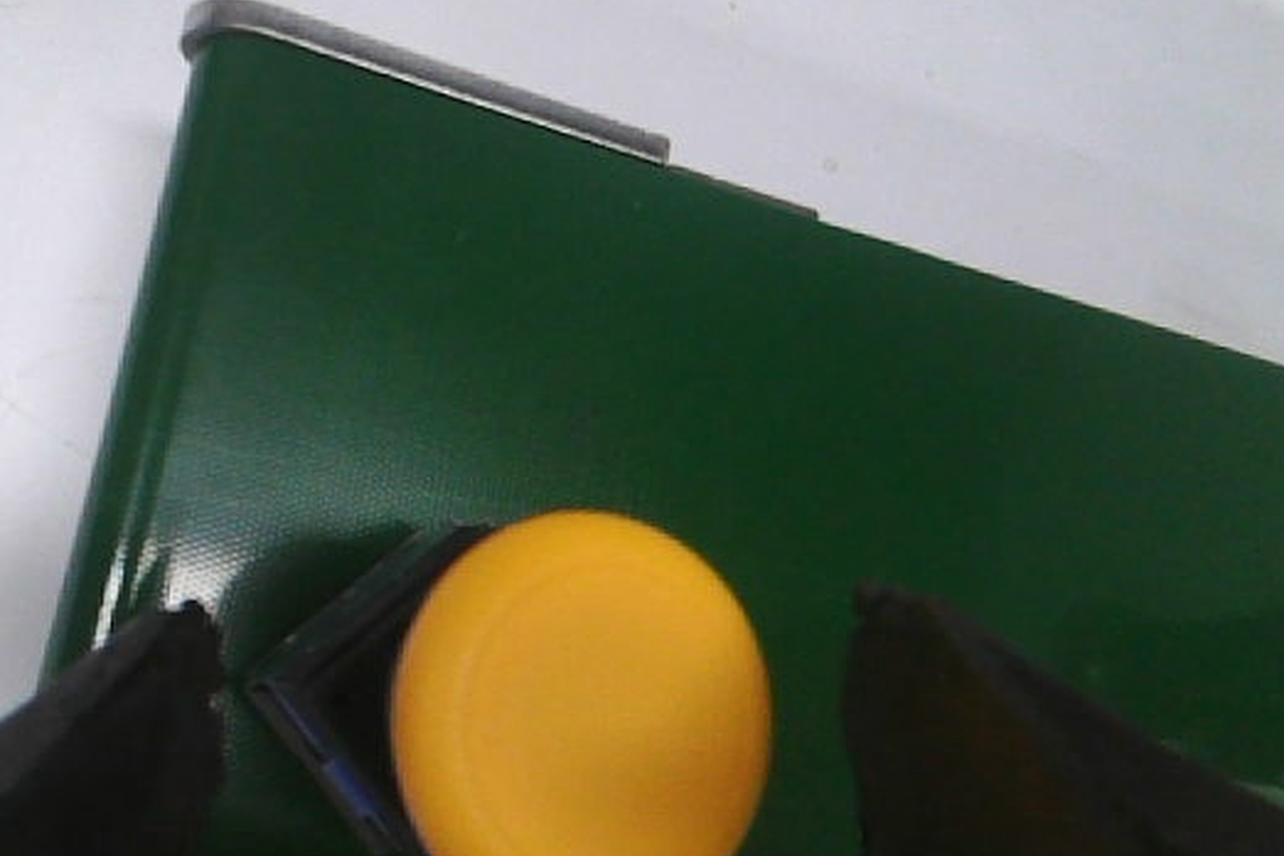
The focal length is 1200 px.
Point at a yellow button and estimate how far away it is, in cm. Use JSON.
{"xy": [584, 697], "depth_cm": 11.4}
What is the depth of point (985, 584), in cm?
22.2
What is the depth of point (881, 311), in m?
0.22
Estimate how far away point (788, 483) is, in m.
0.21
